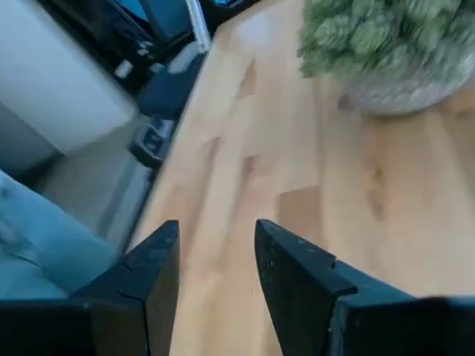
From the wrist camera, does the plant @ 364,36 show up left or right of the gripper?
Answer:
Right.
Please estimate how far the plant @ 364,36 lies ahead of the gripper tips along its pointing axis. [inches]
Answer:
Approximately 5.0 in.
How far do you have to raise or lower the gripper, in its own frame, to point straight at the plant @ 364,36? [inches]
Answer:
2.7 in up.
